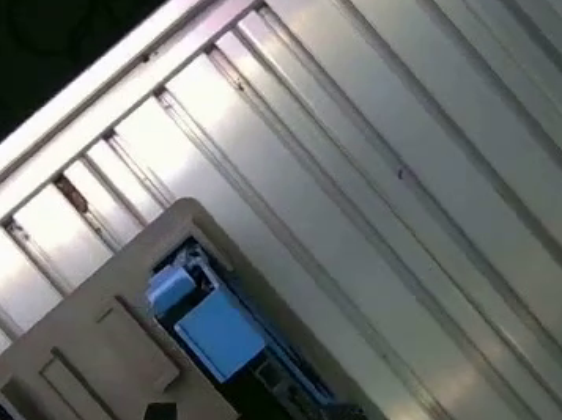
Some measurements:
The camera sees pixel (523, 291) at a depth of 40.1 centimeters.
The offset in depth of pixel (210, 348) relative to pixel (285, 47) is -16.5 centimeters.
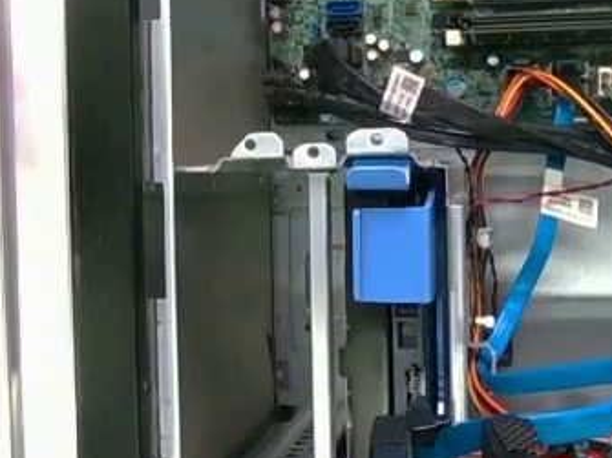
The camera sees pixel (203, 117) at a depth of 26.9 centimeters.
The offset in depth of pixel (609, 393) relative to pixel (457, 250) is 12.5 centimeters.
